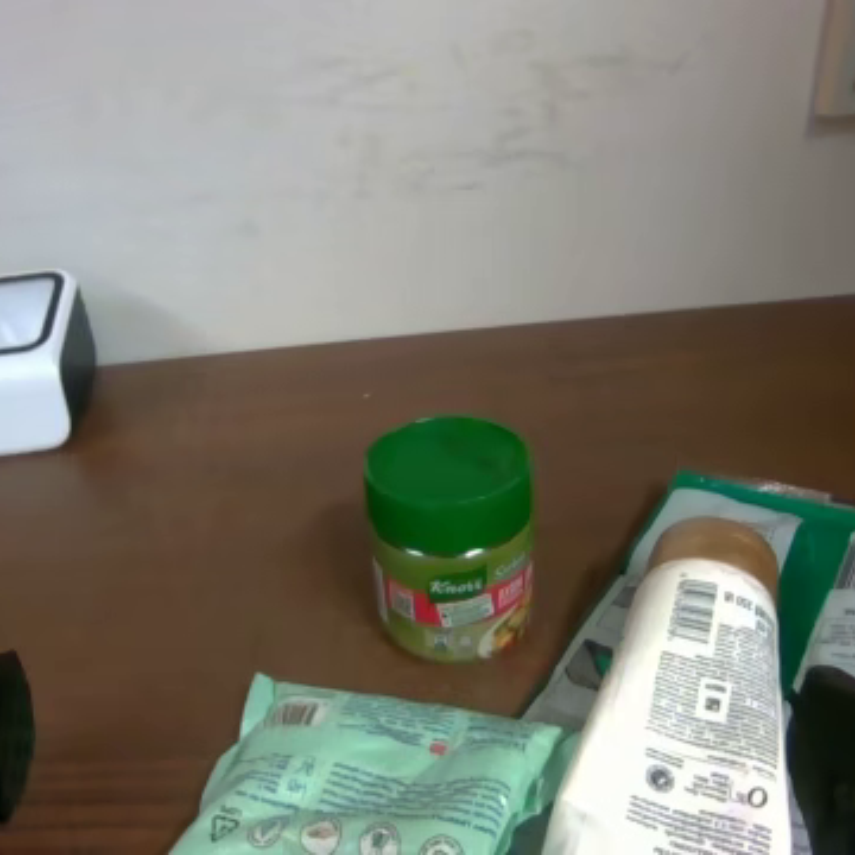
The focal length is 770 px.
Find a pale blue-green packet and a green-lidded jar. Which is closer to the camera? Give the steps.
Pale blue-green packet: at (357, 773), depth ≈ 24.2 cm
Green-lidded jar: at (447, 466), depth ≈ 29.5 cm
Comparison: 24.2 < 29.5
Answer: pale blue-green packet
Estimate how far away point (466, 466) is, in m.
0.294
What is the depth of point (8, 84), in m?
0.532
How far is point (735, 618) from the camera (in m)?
0.257
